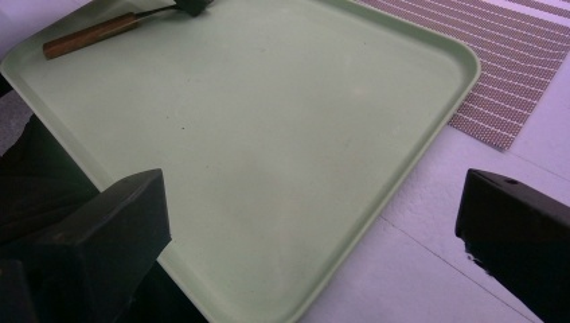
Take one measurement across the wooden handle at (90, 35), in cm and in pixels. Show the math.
Physical size: about 9.6 cm
Opposite edges: (45, 52), (136, 19)
Size in the image = sqrt((136 - 45)^2 + (52 - 19)^2) = 97 px
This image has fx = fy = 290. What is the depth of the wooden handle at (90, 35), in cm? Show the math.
Depth = focal length * physical size / size in the image = 290 * 9.6 / 97 = 28.7 cm
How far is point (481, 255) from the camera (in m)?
0.082
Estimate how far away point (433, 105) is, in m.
0.217
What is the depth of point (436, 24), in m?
0.266
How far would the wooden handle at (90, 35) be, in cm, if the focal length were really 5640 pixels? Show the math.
Depth = focal length * physical size / size in the image = 5640 * 9.6 / 97 = 558.2 cm
